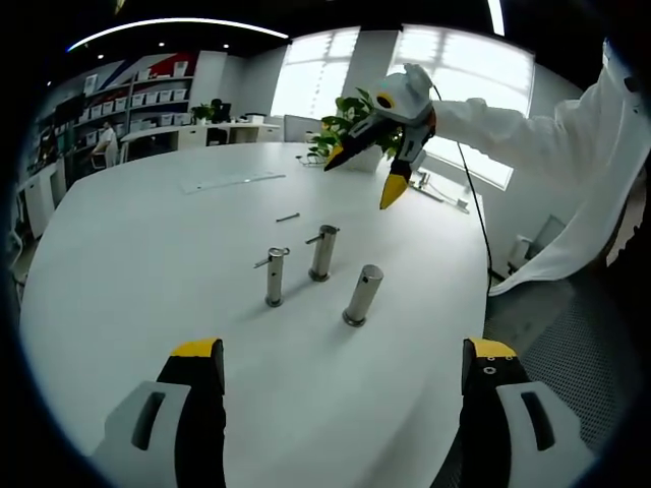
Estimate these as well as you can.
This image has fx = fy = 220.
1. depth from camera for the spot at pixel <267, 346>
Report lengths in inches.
6.6 inches.
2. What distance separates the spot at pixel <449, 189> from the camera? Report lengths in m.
1.159 metres.
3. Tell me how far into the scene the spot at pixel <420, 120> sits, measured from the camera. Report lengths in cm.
23.5 centimetres.
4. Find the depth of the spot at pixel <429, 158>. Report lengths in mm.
2128 millimetres.
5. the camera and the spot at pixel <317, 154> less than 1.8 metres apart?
Yes.
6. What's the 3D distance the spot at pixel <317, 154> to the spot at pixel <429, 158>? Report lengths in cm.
190.4 centimetres.
